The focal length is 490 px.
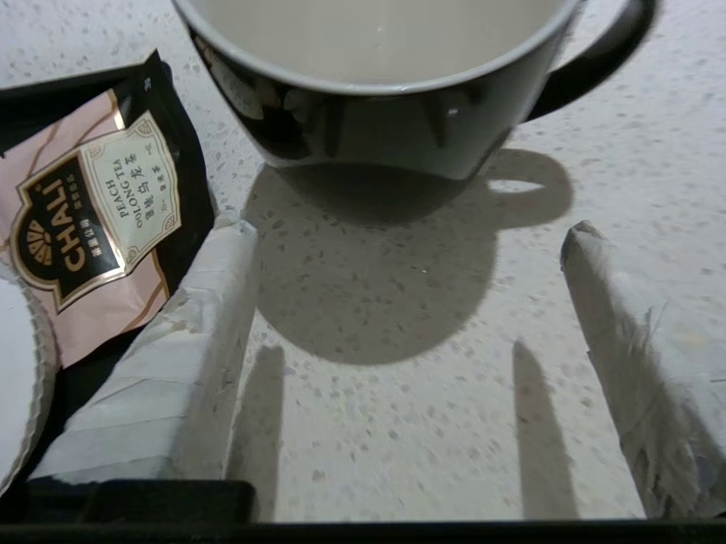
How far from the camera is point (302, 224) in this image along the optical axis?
17.9 centimetres

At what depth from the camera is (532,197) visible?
17.9 centimetres

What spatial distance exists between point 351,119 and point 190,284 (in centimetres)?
4.4

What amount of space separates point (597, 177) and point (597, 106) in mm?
32

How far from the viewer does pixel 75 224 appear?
0.166 m

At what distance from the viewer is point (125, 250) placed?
6.38 inches

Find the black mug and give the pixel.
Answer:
(385, 82)

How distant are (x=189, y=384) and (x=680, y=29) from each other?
23.4 centimetres

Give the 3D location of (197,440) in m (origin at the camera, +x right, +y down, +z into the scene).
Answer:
(-0.026, 0.026, 0.075)

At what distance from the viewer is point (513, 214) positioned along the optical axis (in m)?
0.177

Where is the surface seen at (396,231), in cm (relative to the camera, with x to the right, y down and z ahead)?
(1.2, -1.5, 17.7)

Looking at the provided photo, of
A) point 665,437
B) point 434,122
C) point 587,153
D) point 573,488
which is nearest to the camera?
point 665,437

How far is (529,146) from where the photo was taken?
0.185 metres

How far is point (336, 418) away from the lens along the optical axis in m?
0.158

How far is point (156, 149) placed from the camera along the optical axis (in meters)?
0.169

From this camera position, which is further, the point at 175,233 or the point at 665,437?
the point at 175,233

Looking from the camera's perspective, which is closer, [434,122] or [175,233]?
[434,122]

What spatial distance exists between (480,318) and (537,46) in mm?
96
